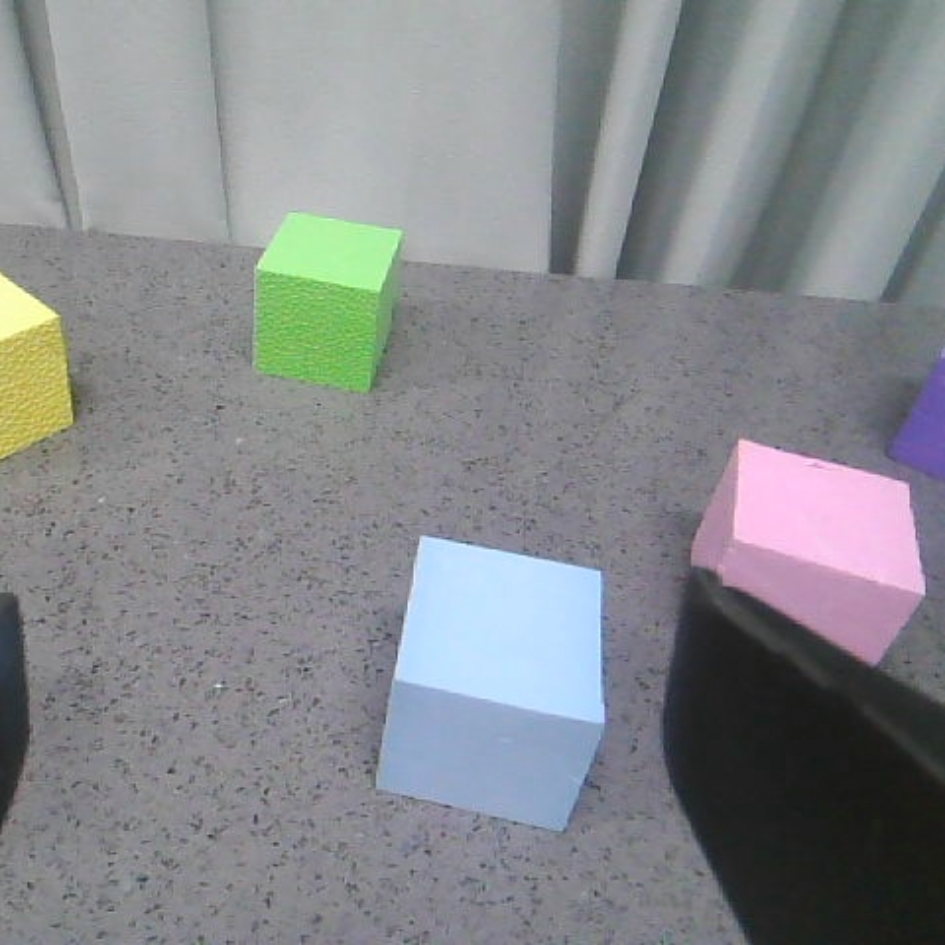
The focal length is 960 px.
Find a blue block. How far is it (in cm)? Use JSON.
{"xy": [495, 699], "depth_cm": 27.8}
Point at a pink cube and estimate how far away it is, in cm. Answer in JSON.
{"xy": [810, 536], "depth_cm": 33.9}
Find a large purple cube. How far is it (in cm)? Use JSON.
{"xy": [938, 434], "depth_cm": 45.3}
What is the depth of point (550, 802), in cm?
30.3
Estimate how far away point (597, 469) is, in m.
0.451
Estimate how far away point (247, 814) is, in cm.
30.8
